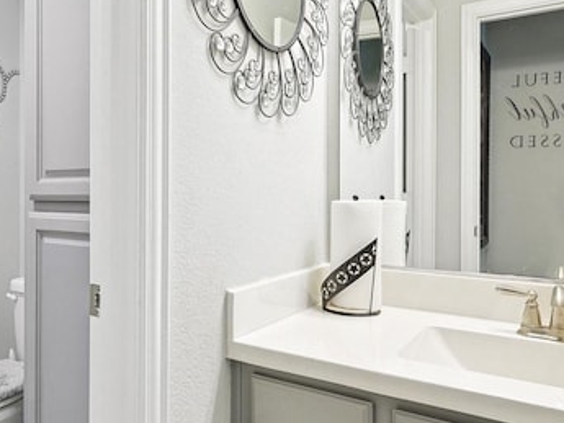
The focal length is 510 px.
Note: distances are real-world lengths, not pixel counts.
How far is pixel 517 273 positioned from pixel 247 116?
30.5 inches

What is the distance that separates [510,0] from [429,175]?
1.55 ft

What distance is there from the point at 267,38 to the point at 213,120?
29 cm

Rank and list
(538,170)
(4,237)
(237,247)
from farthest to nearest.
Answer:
1. (4,237)
2. (538,170)
3. (237,247)

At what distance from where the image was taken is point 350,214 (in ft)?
4.46

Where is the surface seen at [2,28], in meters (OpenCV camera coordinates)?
(-1.33, -0.87, 2.23)

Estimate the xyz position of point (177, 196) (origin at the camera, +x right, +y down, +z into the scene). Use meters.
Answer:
(-0.20, -0.03, 0.96)

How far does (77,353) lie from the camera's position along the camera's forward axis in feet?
4.14

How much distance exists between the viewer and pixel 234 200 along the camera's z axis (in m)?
1.13

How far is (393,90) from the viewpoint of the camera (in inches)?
60.8

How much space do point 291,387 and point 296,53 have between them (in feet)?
2.71

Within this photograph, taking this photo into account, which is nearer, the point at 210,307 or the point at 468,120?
the point at 210,307

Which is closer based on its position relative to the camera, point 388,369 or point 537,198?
point 388,369

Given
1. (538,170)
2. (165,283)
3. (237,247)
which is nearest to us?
(165,283)

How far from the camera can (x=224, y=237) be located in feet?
3.61

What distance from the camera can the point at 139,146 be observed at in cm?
89

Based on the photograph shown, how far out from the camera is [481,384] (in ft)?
3.03

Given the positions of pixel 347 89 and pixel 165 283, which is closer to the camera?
pixel 165 283

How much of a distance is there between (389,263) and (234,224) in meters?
0.58

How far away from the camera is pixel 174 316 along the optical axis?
0.96m

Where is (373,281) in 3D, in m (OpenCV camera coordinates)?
(0.22, 0.18, 1.37)

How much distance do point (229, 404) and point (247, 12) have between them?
881mm

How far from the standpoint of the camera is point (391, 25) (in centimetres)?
153
